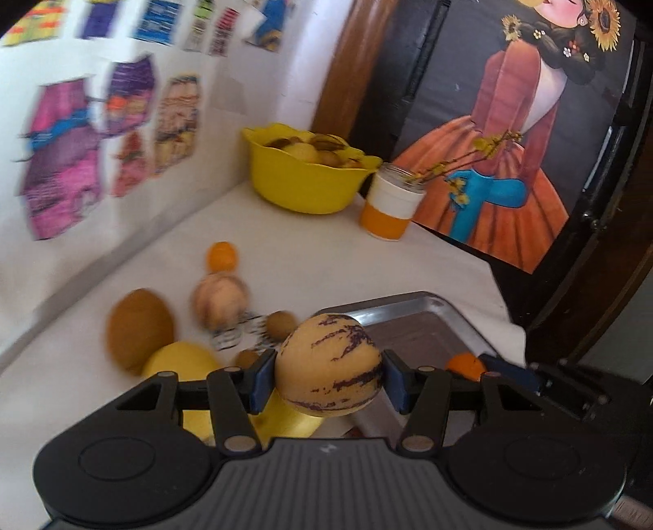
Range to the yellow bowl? About 0.393 metres.
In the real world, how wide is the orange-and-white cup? It measures about 0.076 metres.
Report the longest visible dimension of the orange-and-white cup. It's about 0.112 metres long.
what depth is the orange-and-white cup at Close to 0.425 metres.
